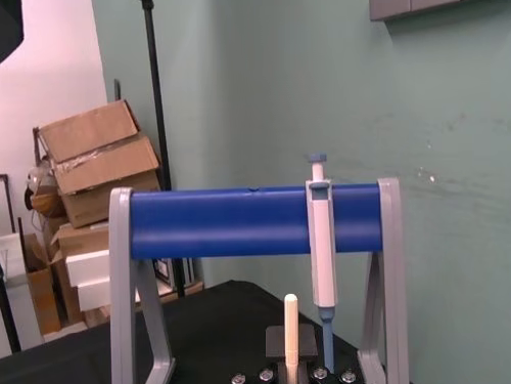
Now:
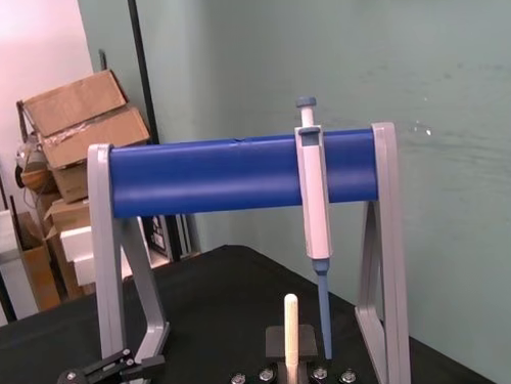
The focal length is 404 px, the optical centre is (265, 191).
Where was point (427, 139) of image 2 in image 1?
[431, 185]
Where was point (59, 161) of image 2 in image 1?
[70, 186]
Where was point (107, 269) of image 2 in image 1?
[122, 308]
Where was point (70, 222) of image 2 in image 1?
[76, 247]
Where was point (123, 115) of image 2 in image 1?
[134, 144]
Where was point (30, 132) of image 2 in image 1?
[42, 156]
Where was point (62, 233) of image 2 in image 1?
[68, 258]
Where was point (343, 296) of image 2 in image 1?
[347, 339]
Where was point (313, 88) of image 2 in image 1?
[321, 134]
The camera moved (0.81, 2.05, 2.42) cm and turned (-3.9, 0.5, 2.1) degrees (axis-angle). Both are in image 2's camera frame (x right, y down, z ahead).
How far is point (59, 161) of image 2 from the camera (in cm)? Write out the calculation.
Match in image 1: (70, 186)
Lens distortion: small
Corrected for the turn = (70, 186) rotated by (3.9, -0.5, -2.1) degrees = (65, 166)
Parallax in x = 65 - 59 = 6 px, too small to triangulate
Depth ~ 151.5 cm
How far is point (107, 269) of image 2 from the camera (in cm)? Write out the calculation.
Match in image 1: (122, 308)
Lens distortion: small
Corrected for the turn = (122, 308) rotated by (3.9, -0.5, -2.1) degrees = (124, 284)
Parallax in x = 124 - 107 = 17 px
Pixels from centre = 124 - 265 = -141 px
Depth = (focal length * move right - pixels from centre * move ahead) / parallax = (404 * 0.81 - (-141) * 2.42) / 17 = (327.24 - (-341.22)) / 17 = 668.46 / 17 = 39.3 cm
